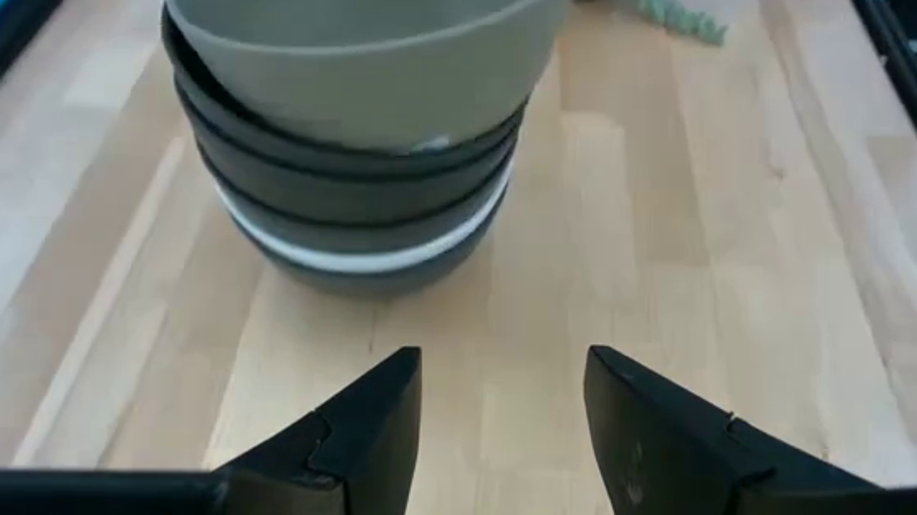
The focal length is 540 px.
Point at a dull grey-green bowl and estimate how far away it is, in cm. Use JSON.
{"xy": [388, 62], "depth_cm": 16.5}
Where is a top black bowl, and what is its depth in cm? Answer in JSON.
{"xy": [328, 159], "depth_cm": 19.2}
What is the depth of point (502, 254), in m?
0.35
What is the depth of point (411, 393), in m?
0.09
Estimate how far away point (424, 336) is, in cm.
31.4
